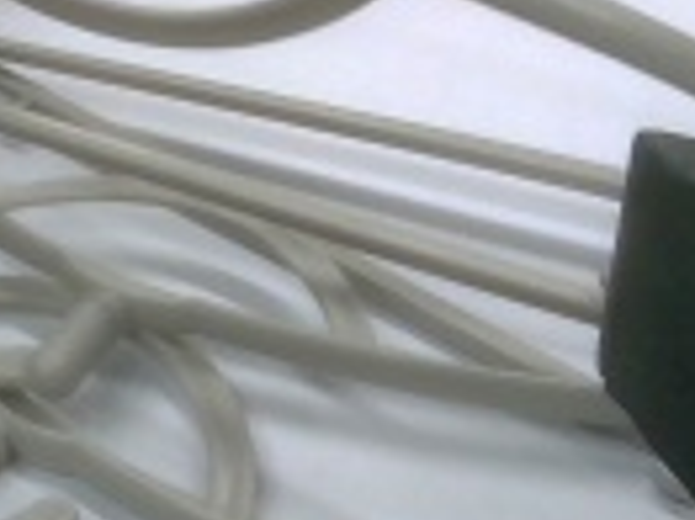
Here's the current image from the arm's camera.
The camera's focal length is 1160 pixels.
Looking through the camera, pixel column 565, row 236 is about 34 cm away.
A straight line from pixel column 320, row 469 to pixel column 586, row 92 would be 19 cm long.
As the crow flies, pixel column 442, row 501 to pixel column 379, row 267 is 8 cm.
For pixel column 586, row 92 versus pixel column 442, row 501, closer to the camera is pixel column 442, row 501.
